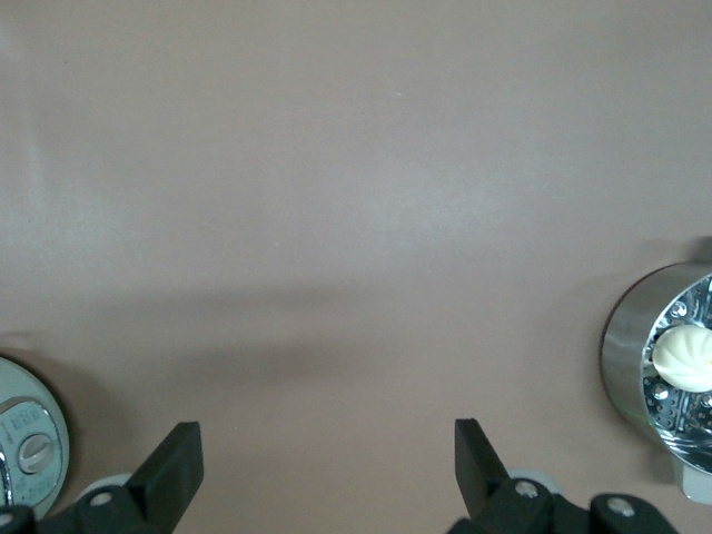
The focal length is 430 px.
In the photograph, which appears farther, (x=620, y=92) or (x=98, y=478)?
(x=98, y=478)

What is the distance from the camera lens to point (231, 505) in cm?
55.6

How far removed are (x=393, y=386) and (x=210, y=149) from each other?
1.208 feet

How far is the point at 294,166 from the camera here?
1.704 feet

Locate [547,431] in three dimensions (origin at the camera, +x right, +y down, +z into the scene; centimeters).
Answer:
(24.2, 20.8, 54.7)

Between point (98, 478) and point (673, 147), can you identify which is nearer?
point (673, 147)

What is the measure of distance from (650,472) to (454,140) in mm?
494

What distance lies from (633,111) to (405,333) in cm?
38.2

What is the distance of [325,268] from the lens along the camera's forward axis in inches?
20.86

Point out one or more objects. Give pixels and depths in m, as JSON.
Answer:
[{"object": "white bun", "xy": [681, 354], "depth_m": 0.513}, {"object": "steel steamer pot", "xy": [626, 357], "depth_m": 0.497}]

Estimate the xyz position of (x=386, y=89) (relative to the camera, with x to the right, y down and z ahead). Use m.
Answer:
(0.033, -0.213, 0.511)

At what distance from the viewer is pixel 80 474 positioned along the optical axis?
553 mm

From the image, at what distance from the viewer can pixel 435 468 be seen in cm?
55.2

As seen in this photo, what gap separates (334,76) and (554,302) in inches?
15.12

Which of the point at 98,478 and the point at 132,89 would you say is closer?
the point at 132,89

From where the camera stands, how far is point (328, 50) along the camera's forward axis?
0.507 meters

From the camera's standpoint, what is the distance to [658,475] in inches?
21.71

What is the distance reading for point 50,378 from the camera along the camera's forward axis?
0.542m
